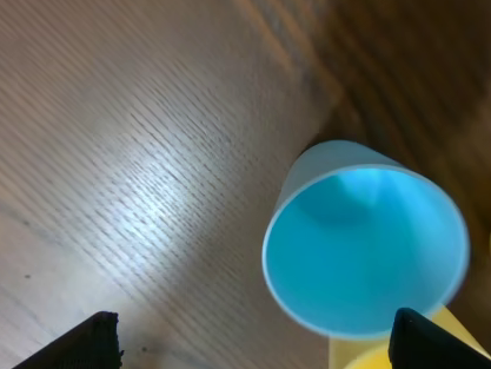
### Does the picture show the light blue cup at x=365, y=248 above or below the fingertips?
The light blue cup at x=365, y=248 appears above the fingertips in the picture.

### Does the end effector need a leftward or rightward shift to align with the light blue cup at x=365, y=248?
Right, judging by the image.

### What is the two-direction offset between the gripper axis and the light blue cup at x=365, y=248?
Move the gripper 64 mm right and 42 mm down.

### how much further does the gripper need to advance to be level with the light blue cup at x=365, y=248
Approximately 99 mm.

